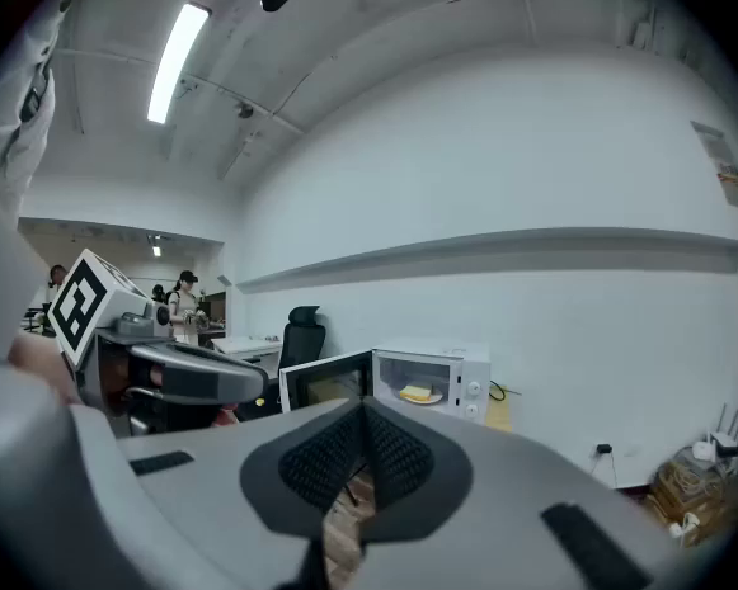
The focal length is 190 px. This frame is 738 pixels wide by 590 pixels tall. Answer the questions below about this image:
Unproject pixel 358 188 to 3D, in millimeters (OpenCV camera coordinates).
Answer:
(-68, -764, 1280)

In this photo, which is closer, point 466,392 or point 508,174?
point 466,392

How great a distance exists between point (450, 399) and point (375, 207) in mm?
1127

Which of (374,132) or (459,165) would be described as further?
(374,132)

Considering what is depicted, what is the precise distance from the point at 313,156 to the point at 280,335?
6.339ft

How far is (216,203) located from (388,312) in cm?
324.9

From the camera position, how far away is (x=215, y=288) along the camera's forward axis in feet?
10.65

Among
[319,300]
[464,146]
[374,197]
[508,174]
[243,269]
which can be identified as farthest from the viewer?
[243,269]

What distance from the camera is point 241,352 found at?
4.861ft

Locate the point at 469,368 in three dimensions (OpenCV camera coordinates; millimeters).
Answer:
(300, 216, 513)

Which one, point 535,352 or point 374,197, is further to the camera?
point 374,197

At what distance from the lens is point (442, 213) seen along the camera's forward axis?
935 millimetres

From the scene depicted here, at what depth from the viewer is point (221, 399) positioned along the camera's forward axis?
0.10 m

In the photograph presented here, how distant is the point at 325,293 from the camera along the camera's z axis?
1.60 meters

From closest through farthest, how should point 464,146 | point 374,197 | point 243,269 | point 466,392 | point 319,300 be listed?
point 466,392, point 464,146, point 374,197, point 319,300, point 243,269

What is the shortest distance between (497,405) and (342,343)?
1.10m

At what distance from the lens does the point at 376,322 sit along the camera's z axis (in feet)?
4.23

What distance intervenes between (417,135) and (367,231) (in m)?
0.73

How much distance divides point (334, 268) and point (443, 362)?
119.1 cm

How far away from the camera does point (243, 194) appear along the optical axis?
9.330 feet

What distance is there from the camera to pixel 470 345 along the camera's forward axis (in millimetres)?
682

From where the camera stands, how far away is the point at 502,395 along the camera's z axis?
0.71 m

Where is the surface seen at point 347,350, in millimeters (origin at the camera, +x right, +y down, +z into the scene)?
(-163, 425, 1411)
